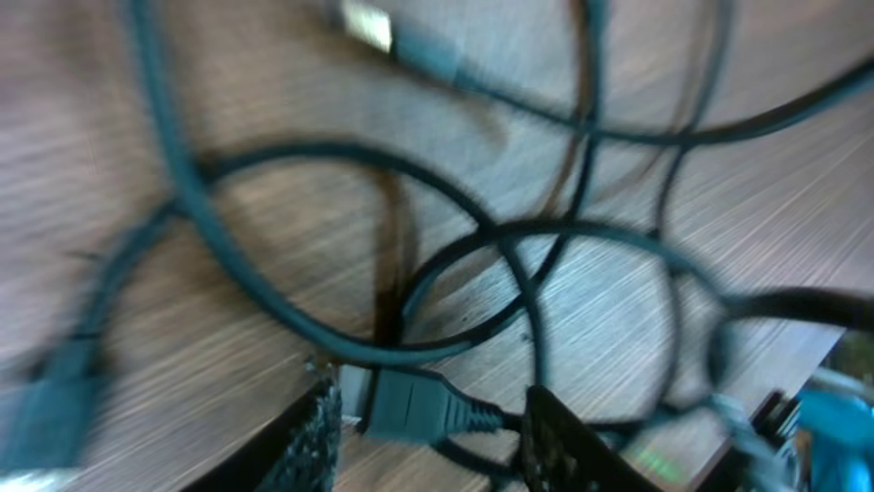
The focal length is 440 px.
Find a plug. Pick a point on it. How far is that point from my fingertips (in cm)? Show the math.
Where the fingertips would meet: at (433, 404), depth ≈ 9.5 cm
Plug: at (407, 403), depth ≈ 13.3 cm
Forward = object depth - fingertip depth = 13.3 - 9.5 = 3.8 cm
Right of the fingertips ≈ -0.8 cm
Down from the fingertips ≈ 1.3 cm
Total distance = sqrt(forward^2 + right^2 + down^2) = sqrt(3.8^2 + (-0.8)^2 + 1.3^2) = 4.1 cm
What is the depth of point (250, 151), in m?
0.10
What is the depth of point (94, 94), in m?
0.08
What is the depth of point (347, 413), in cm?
12.9
